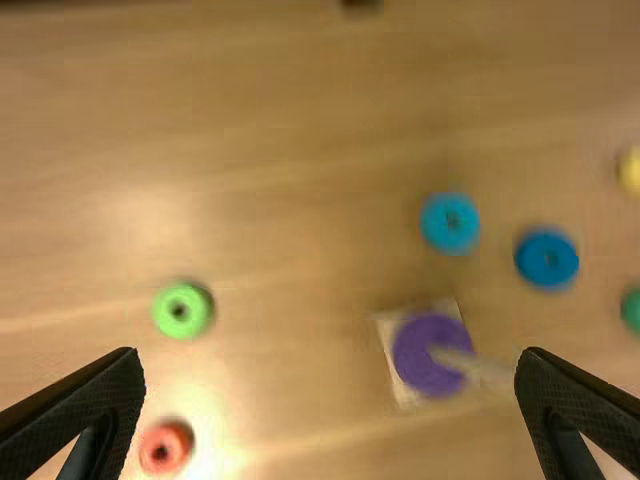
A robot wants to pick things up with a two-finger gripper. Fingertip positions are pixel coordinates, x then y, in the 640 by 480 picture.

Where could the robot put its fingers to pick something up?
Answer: [[181, 348], [190, 276]]

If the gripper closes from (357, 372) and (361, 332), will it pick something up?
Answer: No

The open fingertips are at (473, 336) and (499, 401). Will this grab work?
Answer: Yes

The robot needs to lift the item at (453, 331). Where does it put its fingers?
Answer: [[476, 348], [476, 391]]

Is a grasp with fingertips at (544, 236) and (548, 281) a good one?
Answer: No

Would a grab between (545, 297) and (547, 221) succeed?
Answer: Yes

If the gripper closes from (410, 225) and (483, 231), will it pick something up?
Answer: Yes

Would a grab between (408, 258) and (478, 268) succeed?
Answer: No

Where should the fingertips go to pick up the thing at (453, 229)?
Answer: [[411, 231], [482, 225]]

